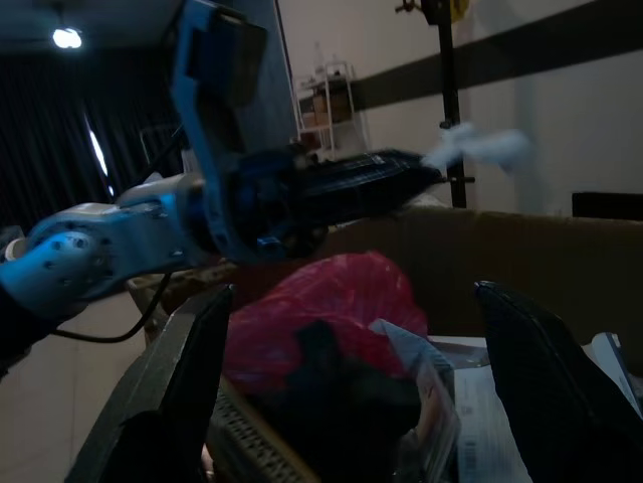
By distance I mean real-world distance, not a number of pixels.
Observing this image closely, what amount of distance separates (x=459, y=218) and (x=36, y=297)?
0.352 metres

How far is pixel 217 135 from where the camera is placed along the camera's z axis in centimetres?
20.5

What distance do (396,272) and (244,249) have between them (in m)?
0.148

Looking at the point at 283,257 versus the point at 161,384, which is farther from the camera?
the point at 283,257

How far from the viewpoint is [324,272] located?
0.304 m

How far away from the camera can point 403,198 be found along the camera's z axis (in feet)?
0.657

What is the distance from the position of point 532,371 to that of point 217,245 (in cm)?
18.1

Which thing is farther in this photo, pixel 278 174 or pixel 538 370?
pixel 278 174

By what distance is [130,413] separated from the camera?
63 millimetres

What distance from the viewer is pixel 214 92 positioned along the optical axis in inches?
7.62

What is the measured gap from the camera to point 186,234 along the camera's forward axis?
236 millimetres

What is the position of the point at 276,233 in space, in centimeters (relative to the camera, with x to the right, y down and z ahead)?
(-2.4, -0.1, 21.7)

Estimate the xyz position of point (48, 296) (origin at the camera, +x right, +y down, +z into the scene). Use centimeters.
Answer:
(-16.2, 3.6, 23.8)

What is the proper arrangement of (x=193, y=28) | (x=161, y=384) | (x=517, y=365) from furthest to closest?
(x=193, y=28)
(x=517, y=365)
(x=161, y=384)

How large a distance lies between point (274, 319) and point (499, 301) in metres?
0.175

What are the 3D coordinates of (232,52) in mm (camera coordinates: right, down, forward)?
(-41, -83, 184)

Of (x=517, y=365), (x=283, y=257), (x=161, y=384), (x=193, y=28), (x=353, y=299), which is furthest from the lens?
(x=353, y=299)

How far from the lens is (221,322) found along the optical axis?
0.098 meters

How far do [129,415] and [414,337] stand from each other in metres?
0.214

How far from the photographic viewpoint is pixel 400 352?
0.817 feet

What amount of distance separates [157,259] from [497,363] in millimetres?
203

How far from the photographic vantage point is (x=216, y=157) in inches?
8.06
